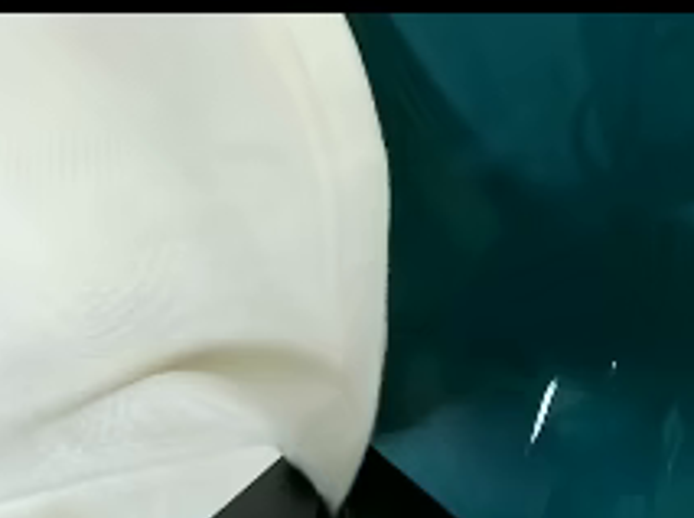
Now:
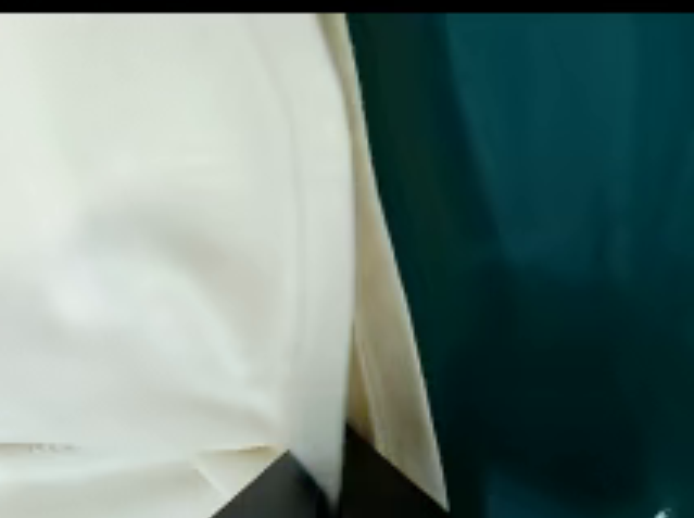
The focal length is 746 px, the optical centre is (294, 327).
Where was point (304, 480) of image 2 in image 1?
on the gripper
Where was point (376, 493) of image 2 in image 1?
on the gripper
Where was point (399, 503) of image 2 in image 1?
on the gripper
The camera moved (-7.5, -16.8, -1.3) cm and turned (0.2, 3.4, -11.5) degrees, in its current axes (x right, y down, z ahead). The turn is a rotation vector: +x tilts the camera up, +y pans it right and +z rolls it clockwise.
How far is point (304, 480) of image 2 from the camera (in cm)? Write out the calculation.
In image 1: it moves with the camera, so can't triangulate
Estimated depth ≈ 13.3 cm
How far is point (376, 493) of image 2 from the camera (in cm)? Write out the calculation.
In image 1: it moves with the camera, so can't triangulate
Estimated depth ≈ 12.6 cm
